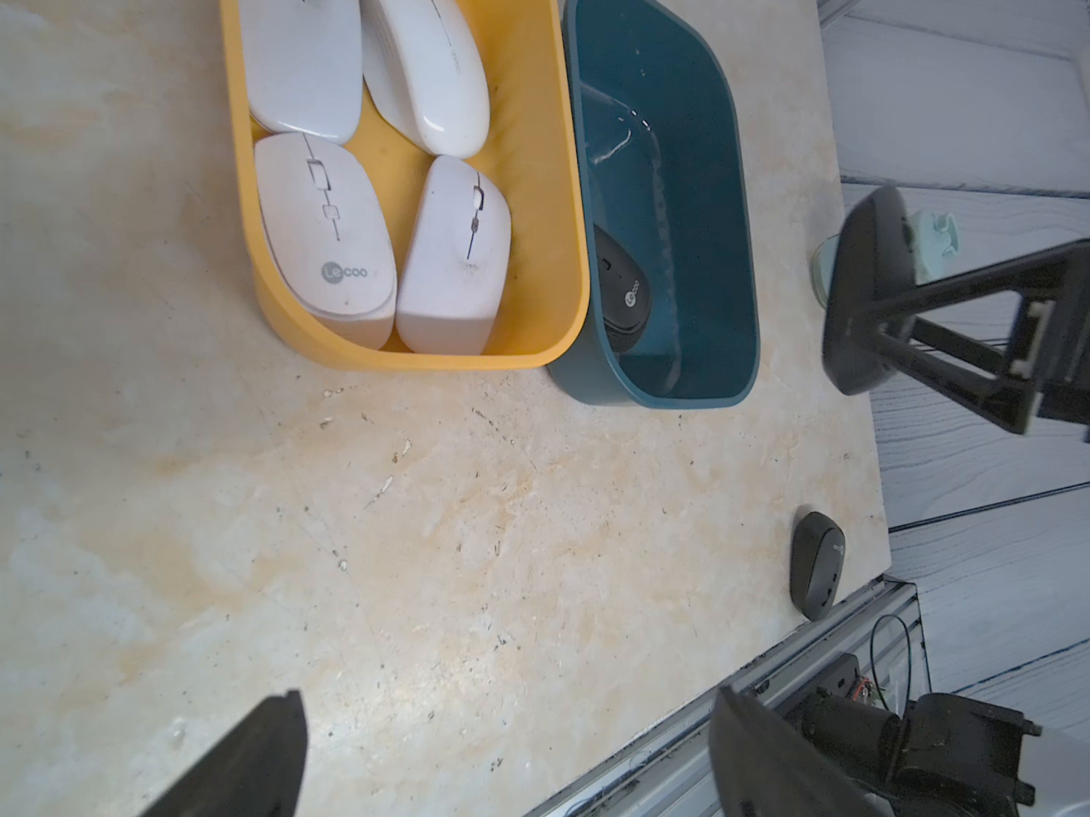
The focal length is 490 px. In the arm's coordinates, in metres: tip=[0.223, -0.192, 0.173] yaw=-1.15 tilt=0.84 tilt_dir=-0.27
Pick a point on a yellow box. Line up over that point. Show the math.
Yellow box: at (523, 158)
Where the gripper would land: (294, 590)
Gap right in the picture: about 0.103 m
Gap up in the picture: about 0.219 m
Picture right, in the arm's axes = (cos(yaw), sin(yaw)) = (cos(-1.15), sin(-1.15)) = (0.408, -0.913)
Picture up, in the arm's axes = (-sin(yaw), cos(yaw)) = (0.913, 0.408)
Move = gap right * picture right + gap up * picture up = 0.103 * (0.408, -0.913) + 0.219 * (0.913, 0.408) = (0.242, -0.005) m
Goal = tip + move = (0.223, -0.192) + (0.242, -0.005) = (0.465, -0.197) m
Length of the move = sqrt(0.242^2 + (-0.005)^2) = 0.242 m
Lined up before moving (within 0.02 m)? 0.242 >= 0.02, so no
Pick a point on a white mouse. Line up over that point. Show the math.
White mouse: at (422, 67)
Where the gripper would land: (294, 590)
Gap right in the picture: about 0.040 m
Gap up in the picture: about 0.242 m
Picture right, in the arm's axes = (cos(yaw), sin(yaw)) = (cos(-1.15), sin(-1.15)) = (0.408, -0.913)
Picture up, in the arm's axes = (-sin(yaw), cos(yaw)) = (0.913, 0.408)
Move = gap right * picture right + gap up * picture up = 0.040 * (0.408, -0.913) + 0.242 * (0.913, 0.408) = (0.237, 0.062) m
Goal = tip + move = (0.223, -0.192) + (0.237, 0.062) = (0.460, -0.130) m
Length of the move = sqrt(0.237^2 + 0.062^2) = 0.245 m
Lined up before moving (within 0.02 m)? 0.245 >= 0.02, so no
